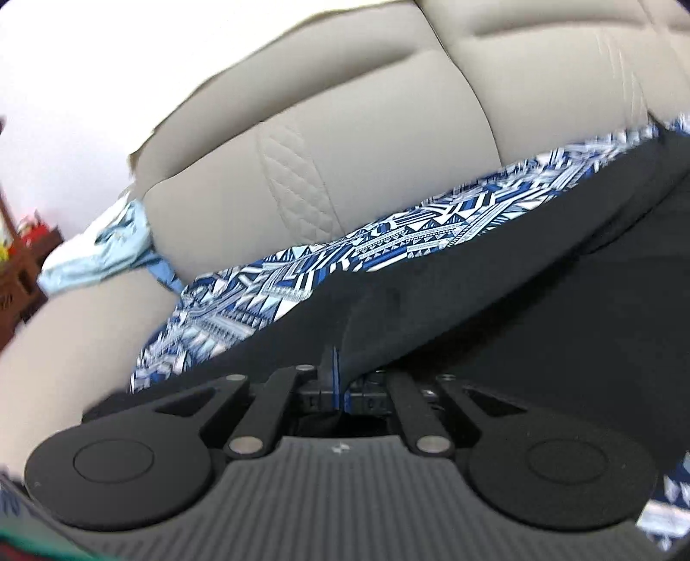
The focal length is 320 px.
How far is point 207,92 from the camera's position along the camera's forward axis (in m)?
0.48

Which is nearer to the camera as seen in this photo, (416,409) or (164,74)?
(416,409)

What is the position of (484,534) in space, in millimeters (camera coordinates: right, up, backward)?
(21, -38, -32)

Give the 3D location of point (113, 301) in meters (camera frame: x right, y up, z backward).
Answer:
(-0.388, -0.047, -0.448)

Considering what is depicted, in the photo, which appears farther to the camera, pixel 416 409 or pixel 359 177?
pixel 359 177

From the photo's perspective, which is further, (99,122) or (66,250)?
(99,122)

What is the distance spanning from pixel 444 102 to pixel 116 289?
630mm

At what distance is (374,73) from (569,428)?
538mm

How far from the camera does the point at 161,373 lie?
0.33 metres

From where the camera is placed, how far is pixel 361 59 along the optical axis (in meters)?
0.44

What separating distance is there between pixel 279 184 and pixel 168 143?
26.5cm

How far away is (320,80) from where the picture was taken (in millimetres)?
462

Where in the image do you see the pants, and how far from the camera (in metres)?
(517, 302), 0.165 metres

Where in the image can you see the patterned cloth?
[345, 250]

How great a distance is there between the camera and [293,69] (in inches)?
17.85

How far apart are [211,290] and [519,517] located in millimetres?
542

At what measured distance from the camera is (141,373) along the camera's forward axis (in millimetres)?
371

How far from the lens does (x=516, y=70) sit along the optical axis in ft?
1.28

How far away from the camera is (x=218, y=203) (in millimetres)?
513
